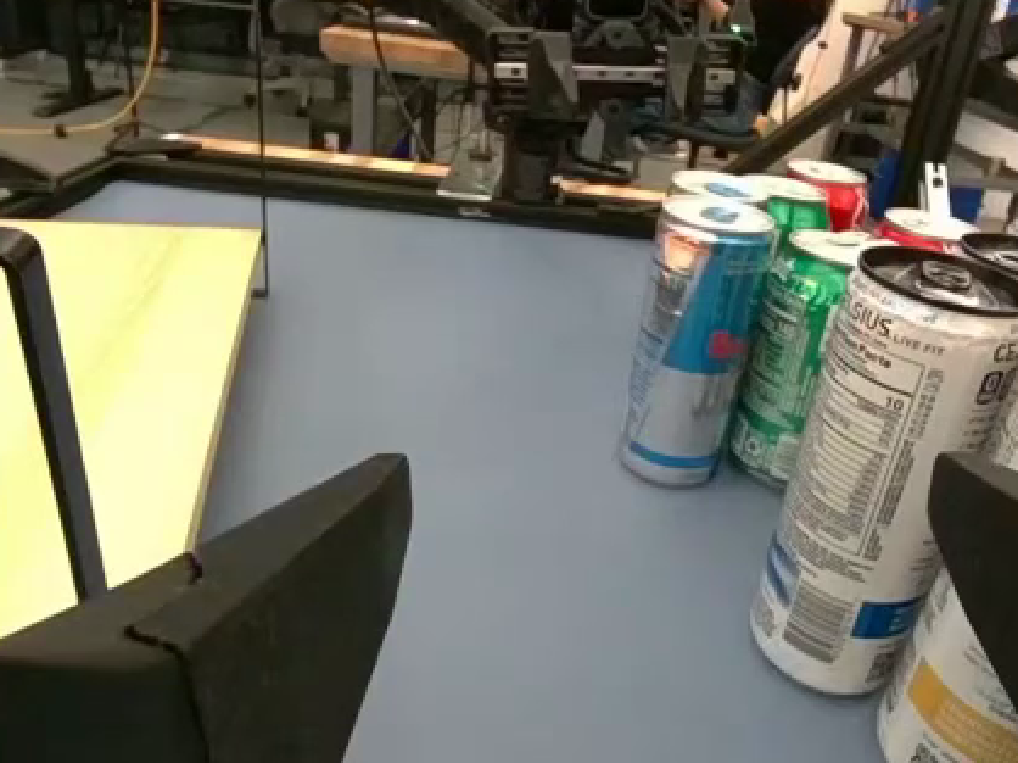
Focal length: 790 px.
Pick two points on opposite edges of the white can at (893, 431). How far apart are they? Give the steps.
Actual size ~ 16.0 cm
Opposite edges: (794, 680), (962, 259)
Apparent size = sqrt((962 - 794)**2 + (680 - 259)**2) = 453 px
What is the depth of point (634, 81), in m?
0.557
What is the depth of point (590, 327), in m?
0.524
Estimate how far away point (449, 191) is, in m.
0.709
